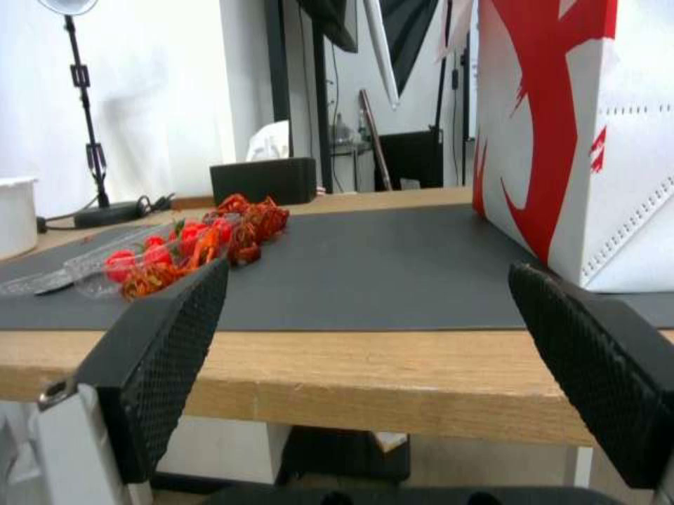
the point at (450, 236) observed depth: 429 millimeters.
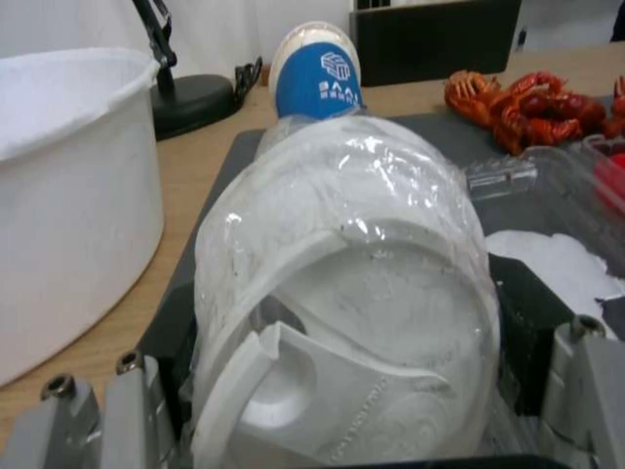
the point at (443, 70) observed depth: 469 millimeters.
